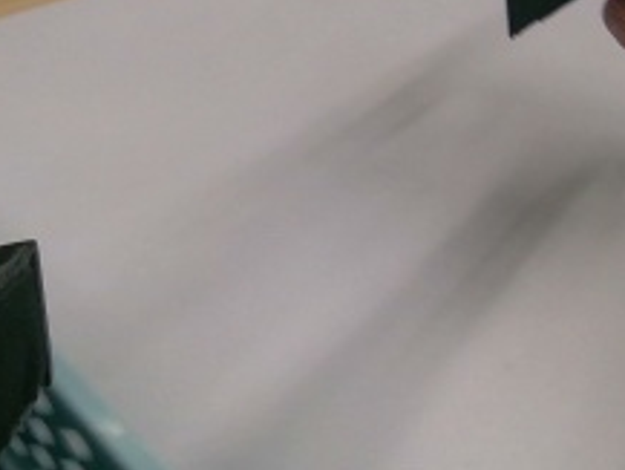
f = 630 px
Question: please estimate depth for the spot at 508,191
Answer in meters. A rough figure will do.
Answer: 0.35 m

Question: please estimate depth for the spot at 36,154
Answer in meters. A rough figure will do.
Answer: 0.29 m

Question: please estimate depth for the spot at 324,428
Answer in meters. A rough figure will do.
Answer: 0.24 m

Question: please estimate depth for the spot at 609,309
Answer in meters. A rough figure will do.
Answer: 0.31 m

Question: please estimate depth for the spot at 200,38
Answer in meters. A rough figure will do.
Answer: 0.38 m

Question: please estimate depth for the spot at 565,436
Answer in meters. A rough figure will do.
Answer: 0.26 m

